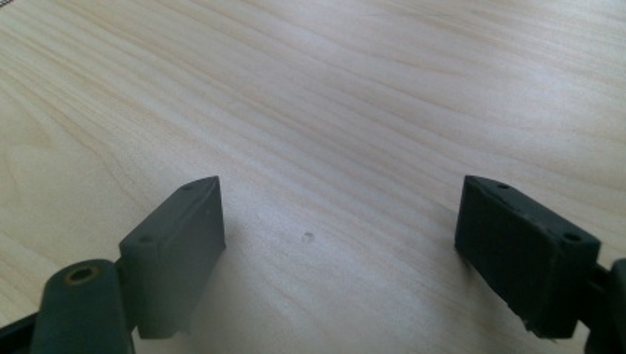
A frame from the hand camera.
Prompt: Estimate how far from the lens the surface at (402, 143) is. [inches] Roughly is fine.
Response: 5in.

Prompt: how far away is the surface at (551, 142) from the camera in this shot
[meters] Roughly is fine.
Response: 0.12m.

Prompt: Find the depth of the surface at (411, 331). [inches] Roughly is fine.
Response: 4in.

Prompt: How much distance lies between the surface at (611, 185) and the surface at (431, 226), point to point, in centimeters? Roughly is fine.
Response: 7cm.

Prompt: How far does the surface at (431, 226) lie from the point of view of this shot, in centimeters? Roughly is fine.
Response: 11cm.

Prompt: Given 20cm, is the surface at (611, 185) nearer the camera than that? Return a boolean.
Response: True

